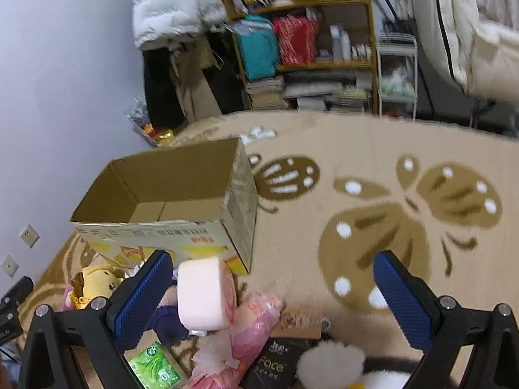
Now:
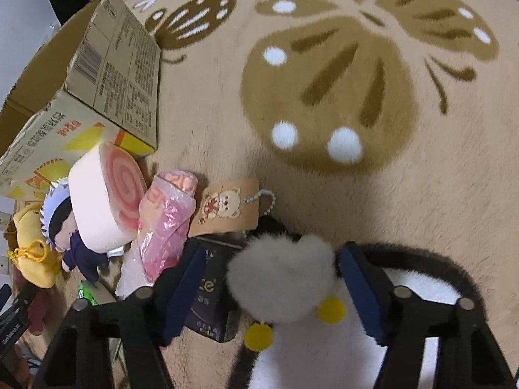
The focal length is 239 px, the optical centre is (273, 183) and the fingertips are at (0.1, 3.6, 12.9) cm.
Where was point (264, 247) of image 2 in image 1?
[327, 347]
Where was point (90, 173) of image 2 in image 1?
[205, 274]
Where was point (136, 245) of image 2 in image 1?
[226, 333]
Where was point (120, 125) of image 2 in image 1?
[238, 253]
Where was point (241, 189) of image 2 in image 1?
[311, 315]
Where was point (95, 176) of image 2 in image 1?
[210, 278]
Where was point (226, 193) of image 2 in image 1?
[301, 315]
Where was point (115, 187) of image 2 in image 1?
[224, 291]
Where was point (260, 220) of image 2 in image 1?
[322, 334]
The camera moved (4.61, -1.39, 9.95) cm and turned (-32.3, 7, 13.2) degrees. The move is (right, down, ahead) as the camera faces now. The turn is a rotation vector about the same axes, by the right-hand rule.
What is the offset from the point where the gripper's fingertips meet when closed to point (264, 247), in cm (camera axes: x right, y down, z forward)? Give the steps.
In image 1: (327, 347)
Lens distortion: too large to triangulate
Depth: about 12.0 cm
Right of the camera = (x - centre x) * depth / focal length = (264 - 273) * 12.0 / 239 = -0.5 cm
Down from the camera = (y - centre y) * depth / focal length = (247 - 183) * 12.0 / 239 = 3.2 cm
From the fingertips = (right, down, depth) - fingertips = (-0.5, 3.2, 12.0) - (0.1, 3.6, 12.9) = (-0.6, -0.4, -0.9) cm
Would the fingertips close on that exact spot? yes
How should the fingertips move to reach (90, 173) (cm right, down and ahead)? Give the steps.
In image 1: (205, 274)
Lens distortion: too large to triangulate
Depth: about 13.9 cm
Right of the camera: about -13.6 cm
Down from the camera: about -0.7 cm
From the fingertips = (right, down, depth) - fingertips = (-13.6, -0.7, 13.9) - (0.1, 3.6, 12.9) = (-13.7, -4.3, 1.0) cm
Would the fingertips close on that exact spot? no
